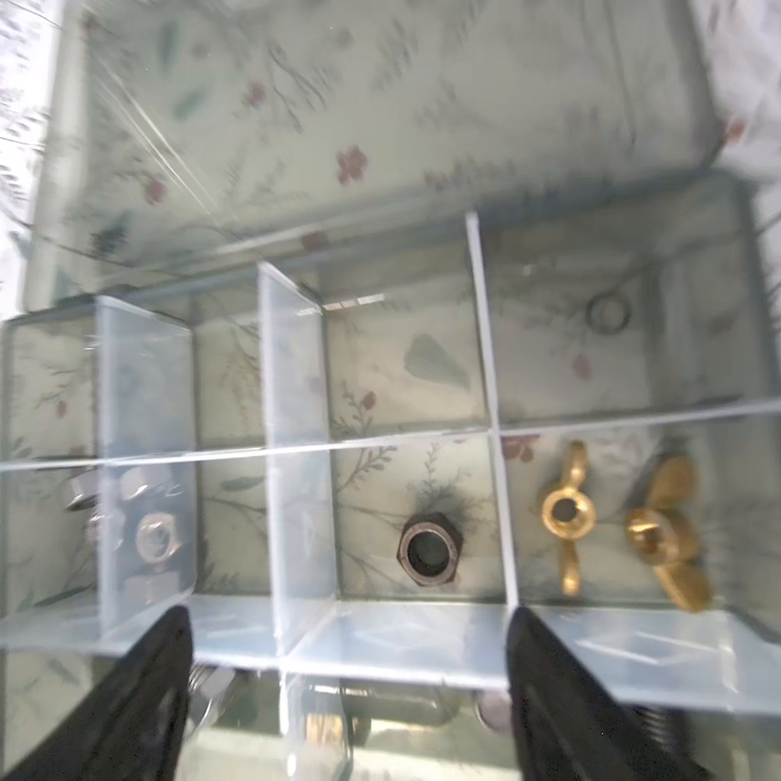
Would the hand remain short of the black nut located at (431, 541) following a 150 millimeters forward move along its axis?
no

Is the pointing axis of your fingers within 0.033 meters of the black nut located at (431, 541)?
no

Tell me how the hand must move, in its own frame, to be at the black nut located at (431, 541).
right by 31 millimeters, down by 47 millimeters and forward by 72 millimeters

